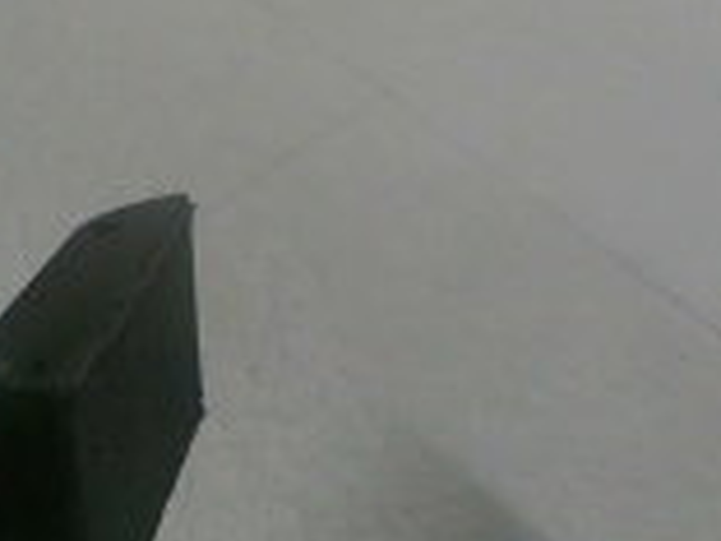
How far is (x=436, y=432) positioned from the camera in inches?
5.58

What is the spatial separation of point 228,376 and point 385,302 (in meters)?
0.027

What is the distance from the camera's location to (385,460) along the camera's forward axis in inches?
5.44

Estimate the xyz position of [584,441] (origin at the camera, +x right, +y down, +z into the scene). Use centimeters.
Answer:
(3.2, 2.4, 14.4)

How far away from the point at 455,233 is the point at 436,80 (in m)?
0.037

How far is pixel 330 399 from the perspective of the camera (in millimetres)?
143

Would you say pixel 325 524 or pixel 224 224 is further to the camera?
pixel 224 224

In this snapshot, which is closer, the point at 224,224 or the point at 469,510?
the point at 469,510

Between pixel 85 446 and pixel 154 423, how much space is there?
14mm

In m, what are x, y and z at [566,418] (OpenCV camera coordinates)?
(0.030, 0.021, 0.146)

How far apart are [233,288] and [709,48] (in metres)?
0.115

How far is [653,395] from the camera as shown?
0.492 ft

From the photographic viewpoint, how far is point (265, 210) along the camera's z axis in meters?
0.162

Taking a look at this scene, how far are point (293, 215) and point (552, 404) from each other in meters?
0.050

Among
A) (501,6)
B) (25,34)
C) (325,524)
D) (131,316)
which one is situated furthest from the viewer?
(501,6)

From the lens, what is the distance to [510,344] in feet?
0.500

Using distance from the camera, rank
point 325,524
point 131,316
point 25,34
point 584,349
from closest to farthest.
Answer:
1. point 131,316
2. point 325,524
3. point 584,349
4. point 25,34

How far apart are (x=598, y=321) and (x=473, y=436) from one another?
0.030 m

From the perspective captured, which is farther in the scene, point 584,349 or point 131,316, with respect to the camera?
point 584,349

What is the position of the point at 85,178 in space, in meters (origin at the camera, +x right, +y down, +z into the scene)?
(-0.044, -0.015, 0.162)

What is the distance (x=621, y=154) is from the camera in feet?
0.591

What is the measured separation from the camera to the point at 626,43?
0.201 meters

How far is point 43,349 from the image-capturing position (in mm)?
72
